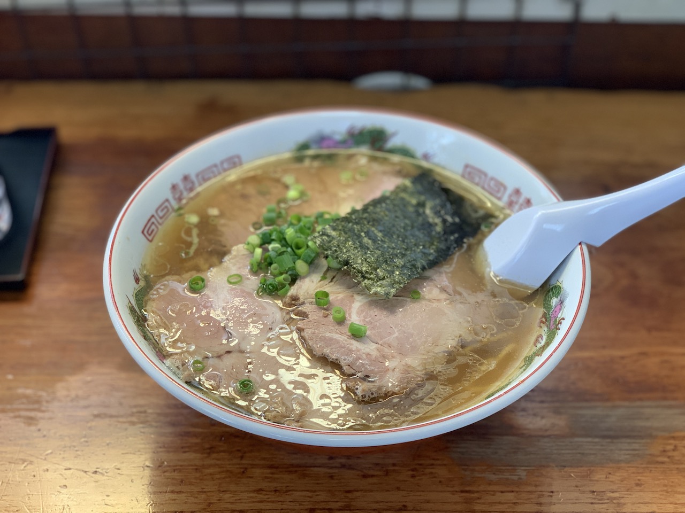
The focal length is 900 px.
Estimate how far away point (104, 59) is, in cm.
57.0
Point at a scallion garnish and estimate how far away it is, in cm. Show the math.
Position in the image: (284, 246)
Edge pixels: (259, 293), (303, 188)
Apparent span = √((303 - 259)² + (293 - 188)²) = 114 px
Actual span ≈ 5.0 cm
Distance from the camera = focal length · actual span / apparent span = 900 · 5.0 / 114 = 39.5 cm
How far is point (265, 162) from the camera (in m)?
0.46
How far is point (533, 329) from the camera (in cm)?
37.7
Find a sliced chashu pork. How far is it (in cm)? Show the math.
Position in the image: (392, 328)
Edge pixels: (297, 328), (519, 320)
Apparent span = √((519 - 297)² + (328 - 320)²) = 222 px
Actual span ≈ 9.1 cm
Distance from the camera = focal length · actual span / apparent span = 900 · 9.1 / 222 = 36.9 cm
